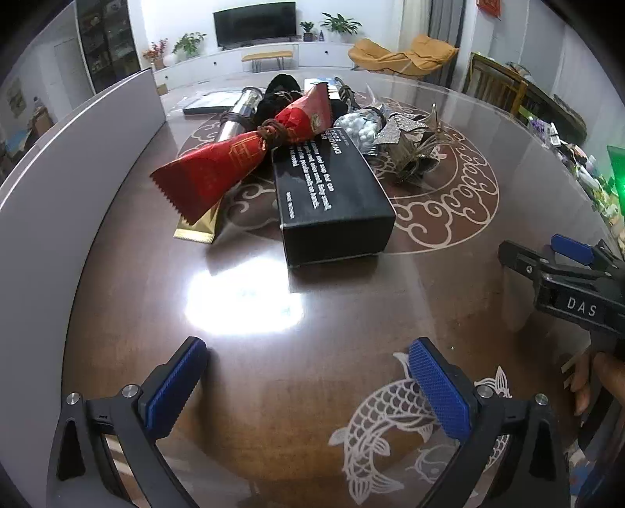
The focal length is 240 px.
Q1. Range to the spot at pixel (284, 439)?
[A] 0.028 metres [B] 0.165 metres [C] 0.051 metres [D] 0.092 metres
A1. [D]

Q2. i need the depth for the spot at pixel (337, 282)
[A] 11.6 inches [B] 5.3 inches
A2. [B]

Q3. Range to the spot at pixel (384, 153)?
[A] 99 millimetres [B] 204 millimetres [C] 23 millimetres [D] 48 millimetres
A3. [B]

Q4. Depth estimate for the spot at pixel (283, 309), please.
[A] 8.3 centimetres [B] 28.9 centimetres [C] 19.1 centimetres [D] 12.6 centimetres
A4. [D]

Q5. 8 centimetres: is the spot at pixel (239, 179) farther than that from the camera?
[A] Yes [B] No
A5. [A]

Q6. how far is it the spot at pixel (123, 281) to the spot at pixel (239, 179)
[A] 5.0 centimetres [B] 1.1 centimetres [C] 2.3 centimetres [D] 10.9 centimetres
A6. [D]

